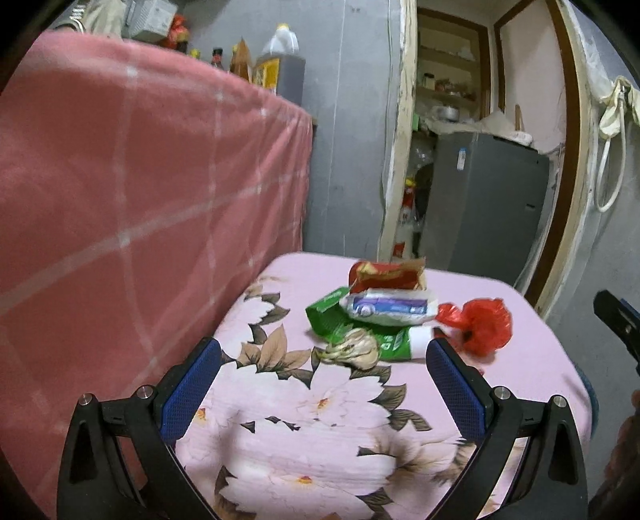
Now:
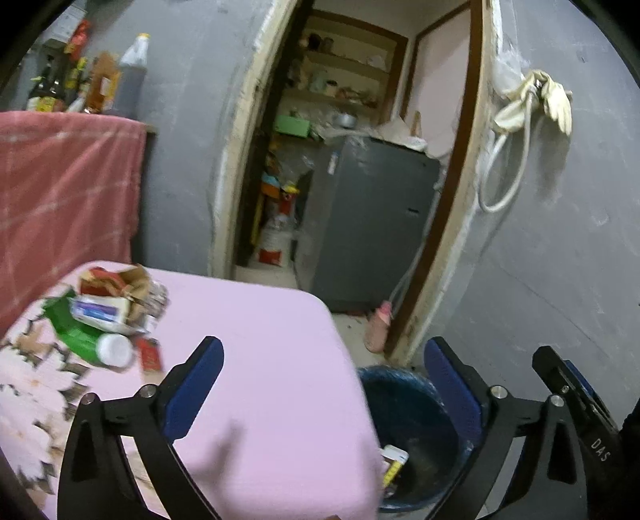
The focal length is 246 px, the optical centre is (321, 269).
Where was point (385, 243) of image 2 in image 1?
[509, 236]
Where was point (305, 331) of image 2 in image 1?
[520, 312]
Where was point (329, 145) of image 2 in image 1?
[449, 140]
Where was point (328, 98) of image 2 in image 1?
[429, 91]
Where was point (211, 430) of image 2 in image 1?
[514, 389]
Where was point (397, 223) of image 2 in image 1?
[518, 218]
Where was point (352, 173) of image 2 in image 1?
[481, 170]
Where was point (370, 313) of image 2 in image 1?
hidden
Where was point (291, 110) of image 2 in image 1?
hidden
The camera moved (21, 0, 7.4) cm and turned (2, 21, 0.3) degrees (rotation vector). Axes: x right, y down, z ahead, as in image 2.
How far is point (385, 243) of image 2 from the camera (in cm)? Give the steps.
In image 1: (509, 236)
Lens distortion: too large to triangulate
Depth by eye ~ 110.4 cm
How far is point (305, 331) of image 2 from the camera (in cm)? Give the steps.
In image 1: (520, 312)
Lens distortion: too large to triangulate
Depth by eye ~ 30.3 cm
